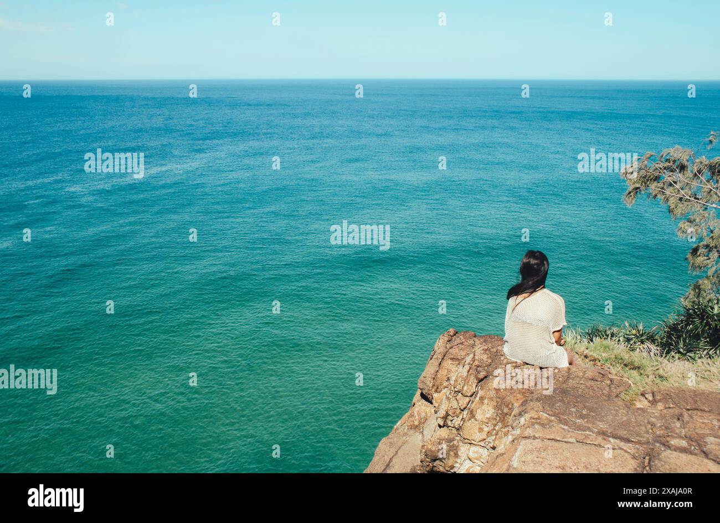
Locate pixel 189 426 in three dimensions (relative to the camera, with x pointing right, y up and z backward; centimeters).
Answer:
(-1329, -1291, -3603)

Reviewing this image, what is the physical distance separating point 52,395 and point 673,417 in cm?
4501

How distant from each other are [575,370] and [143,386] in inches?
1537

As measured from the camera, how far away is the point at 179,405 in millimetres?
38312

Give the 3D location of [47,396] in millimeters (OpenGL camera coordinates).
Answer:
(-26629, -11486, -39312)

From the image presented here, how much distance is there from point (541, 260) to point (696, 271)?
25.7 metres

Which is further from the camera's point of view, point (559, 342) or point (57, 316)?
point (57, 316)

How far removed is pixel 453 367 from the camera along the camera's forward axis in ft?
53.4

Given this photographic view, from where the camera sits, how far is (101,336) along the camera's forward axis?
47312mm

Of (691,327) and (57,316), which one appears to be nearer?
(691,327)

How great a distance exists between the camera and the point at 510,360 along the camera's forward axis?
11789 mm

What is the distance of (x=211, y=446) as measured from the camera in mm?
34062

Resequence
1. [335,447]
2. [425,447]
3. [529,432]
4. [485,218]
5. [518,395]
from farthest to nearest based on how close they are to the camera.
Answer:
[485,218], [335,447], [425,447], [518,395], [529,432]

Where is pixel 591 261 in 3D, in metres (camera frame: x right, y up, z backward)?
(30.87, 0.04, -61.62)

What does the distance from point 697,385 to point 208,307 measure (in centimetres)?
4783

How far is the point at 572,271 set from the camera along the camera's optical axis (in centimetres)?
5894

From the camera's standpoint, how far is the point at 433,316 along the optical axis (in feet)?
165

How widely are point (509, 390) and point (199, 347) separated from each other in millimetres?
40255

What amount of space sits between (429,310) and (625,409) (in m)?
42.1

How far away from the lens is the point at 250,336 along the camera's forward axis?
157ft

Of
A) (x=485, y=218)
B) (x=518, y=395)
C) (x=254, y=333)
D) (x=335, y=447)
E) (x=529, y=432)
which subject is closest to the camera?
(x=529, y=432)

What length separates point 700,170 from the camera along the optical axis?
87.6ft
